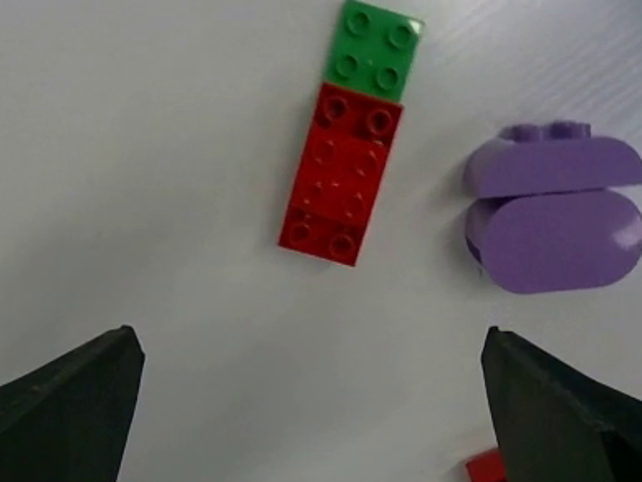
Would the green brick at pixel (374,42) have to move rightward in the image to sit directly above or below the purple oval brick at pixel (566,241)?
Yes

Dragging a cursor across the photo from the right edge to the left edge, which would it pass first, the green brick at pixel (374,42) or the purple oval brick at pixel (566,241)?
The purple oval brick

